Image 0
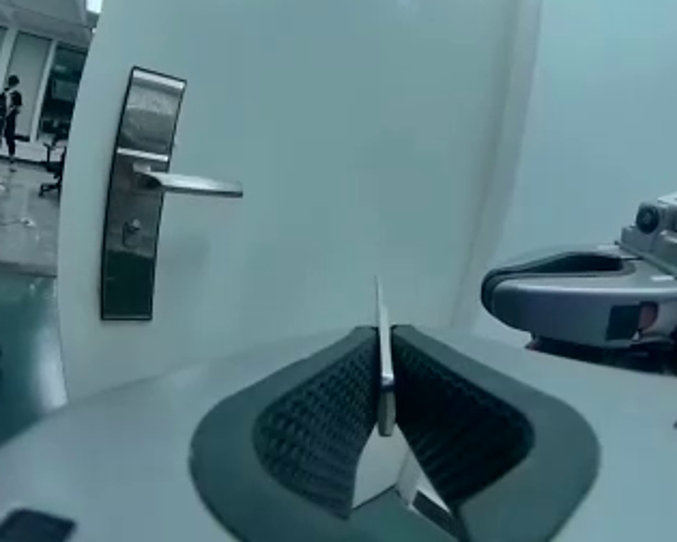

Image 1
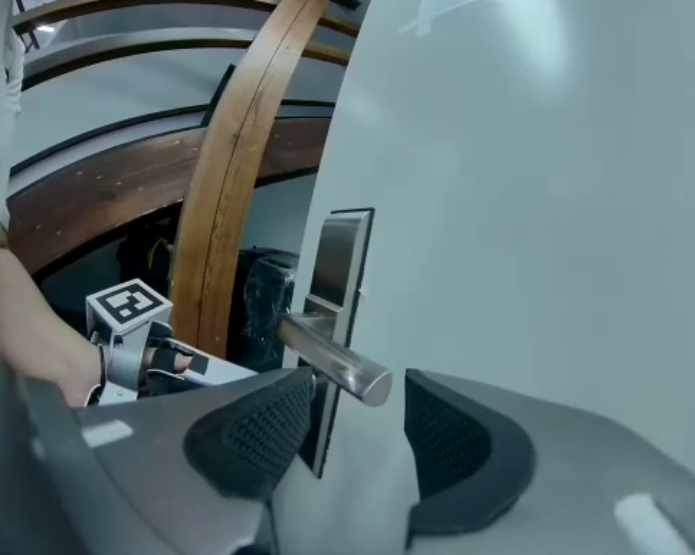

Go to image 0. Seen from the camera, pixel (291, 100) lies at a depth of 45 cm.
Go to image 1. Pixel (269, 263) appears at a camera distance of 113 cm.
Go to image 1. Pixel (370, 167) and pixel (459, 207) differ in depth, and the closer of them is pixel (459, 207).
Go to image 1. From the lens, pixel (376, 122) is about 23 cm away.
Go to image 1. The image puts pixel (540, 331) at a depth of 11 cm.
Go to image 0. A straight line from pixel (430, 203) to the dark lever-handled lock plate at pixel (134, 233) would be 58 cm long.
